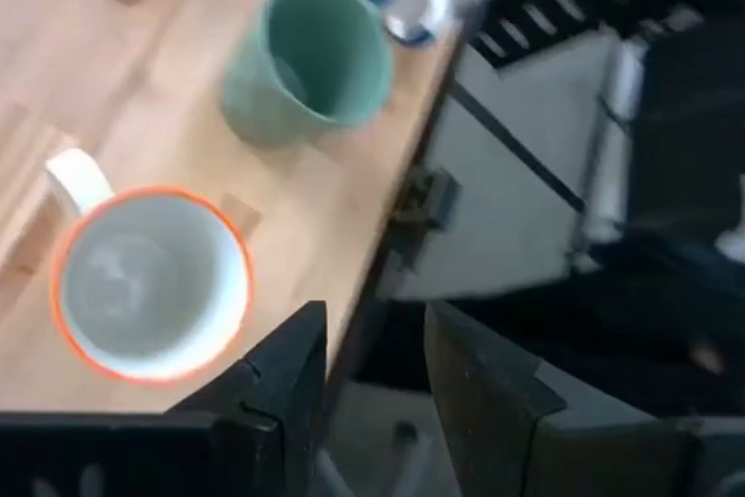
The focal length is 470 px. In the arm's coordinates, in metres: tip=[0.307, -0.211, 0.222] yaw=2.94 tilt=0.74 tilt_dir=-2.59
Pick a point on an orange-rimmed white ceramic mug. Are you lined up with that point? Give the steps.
Orange-rimmed white ceramic mug: at (149, 283)
Going straight down, the gripper lands at: (164, 308)
Gap right in the image ≈ -0.006 m
Gap up in the image ≈ 0.015 m
Image right, in the arm's axes = (cos(yaw), sin(yaw)) = (cos(2.94), sin(2.94)) = (-0.980, 0.200)
Image up, in the arm's axes = (-sin(yaw), cos(yaw)) = (-0.200, -0.980)
Move = gap right × image right + gap up × image up = -0.006 × (-0.980, 0.200) + 0.015 × (-0.200, -0.980) = (0.003, -0.016) m
Target = tip + move = (0.307, -0.211) + (0.003, -0.016) = (0.310, -0.227) m
Length of the move = √(0.003² + (-0.016)²) = 0.016 m
Lined up (within 0.02 m)? 0.016 < 0.02, so yes
